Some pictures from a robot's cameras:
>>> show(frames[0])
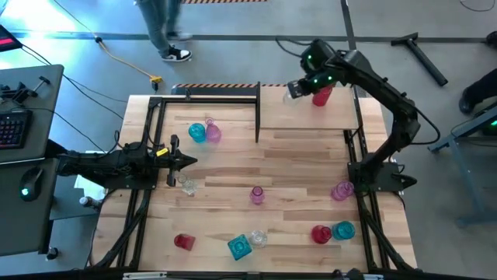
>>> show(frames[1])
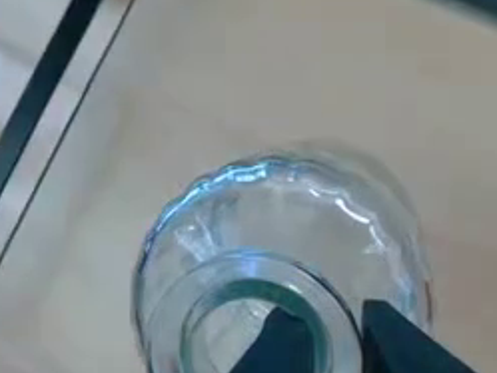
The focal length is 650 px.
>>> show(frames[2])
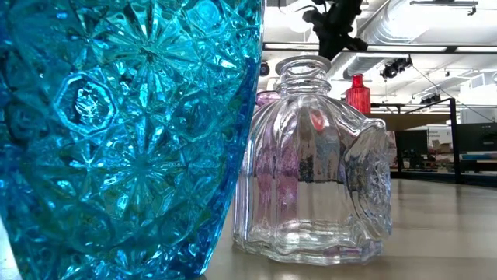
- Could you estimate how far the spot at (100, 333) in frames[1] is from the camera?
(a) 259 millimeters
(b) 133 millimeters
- a
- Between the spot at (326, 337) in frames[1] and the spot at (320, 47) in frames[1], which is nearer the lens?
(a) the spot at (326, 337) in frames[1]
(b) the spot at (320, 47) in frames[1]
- a
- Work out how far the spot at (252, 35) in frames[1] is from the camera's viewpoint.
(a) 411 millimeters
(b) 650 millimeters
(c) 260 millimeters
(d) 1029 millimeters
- c
